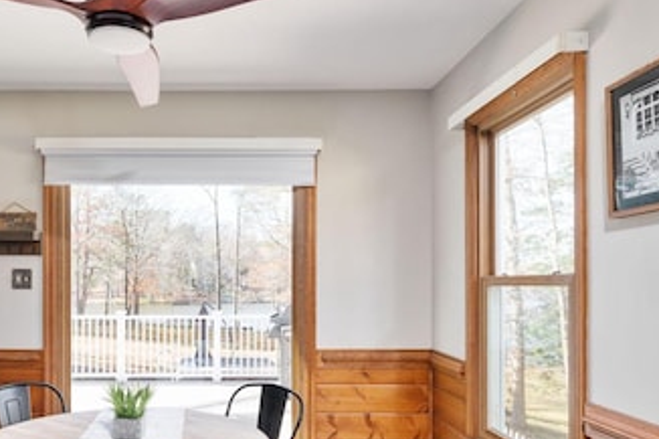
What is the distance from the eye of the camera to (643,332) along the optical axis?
2041 mm

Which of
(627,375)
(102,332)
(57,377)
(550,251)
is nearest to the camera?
(627,375)

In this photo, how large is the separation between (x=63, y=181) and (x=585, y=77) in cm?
267

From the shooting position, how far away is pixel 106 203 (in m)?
7.78

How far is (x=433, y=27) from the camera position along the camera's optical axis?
312 centimetres

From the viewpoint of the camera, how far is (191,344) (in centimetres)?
713

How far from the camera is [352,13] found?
9.51 ft

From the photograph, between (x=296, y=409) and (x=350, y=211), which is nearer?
(x=296, y=409)

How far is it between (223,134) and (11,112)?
1.30 metres

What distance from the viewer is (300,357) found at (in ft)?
12.3

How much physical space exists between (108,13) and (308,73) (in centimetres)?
194

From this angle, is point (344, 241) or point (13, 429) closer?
point (13, 429)

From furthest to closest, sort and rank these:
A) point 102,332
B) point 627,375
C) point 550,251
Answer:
point 102,332 → point 550,251 → point 627,375

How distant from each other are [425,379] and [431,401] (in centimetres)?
14

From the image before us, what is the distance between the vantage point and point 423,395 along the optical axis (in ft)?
12.5

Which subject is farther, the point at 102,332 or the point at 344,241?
the point at 102,332

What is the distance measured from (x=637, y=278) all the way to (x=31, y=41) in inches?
107

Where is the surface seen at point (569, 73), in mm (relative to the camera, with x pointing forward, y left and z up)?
(2485, -833, 507)

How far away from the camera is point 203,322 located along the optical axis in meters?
7.13

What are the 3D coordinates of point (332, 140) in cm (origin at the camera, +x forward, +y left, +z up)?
(391, 0, 47)

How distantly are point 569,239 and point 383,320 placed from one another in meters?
1.46

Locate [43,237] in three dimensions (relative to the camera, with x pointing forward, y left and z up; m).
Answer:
(3.54, 1.72, -0.10)

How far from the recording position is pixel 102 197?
7.74 m
